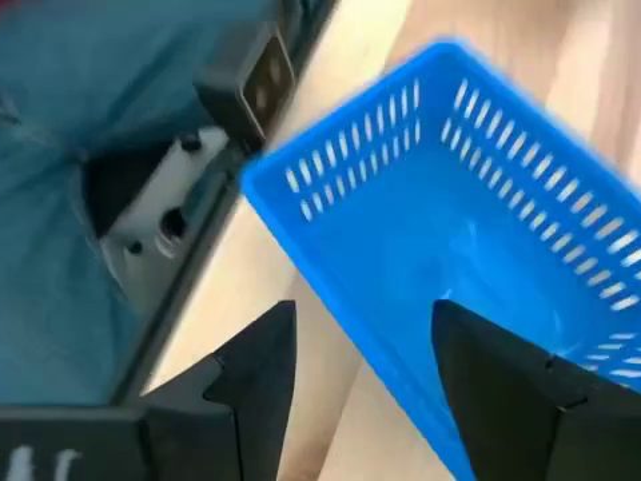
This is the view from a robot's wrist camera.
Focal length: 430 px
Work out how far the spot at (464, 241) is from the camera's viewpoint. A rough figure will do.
21 cm

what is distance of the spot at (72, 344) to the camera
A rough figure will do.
40 cm

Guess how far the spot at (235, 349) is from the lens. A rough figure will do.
8 cm

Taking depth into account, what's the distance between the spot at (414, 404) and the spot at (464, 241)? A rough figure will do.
10 cm

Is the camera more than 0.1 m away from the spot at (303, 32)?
yes

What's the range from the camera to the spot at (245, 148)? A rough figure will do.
24 cm

